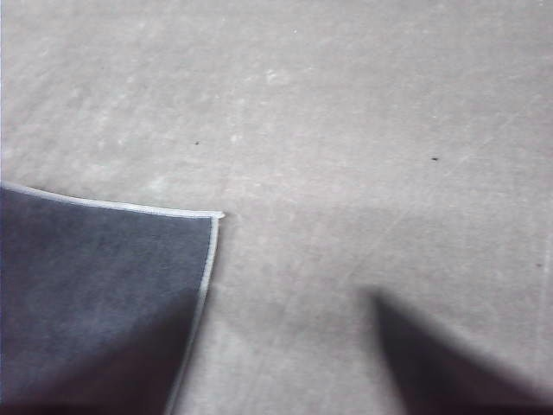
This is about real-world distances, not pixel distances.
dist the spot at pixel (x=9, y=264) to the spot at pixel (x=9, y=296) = 31 millimeters
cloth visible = YES
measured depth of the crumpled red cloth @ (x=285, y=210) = not in this picture
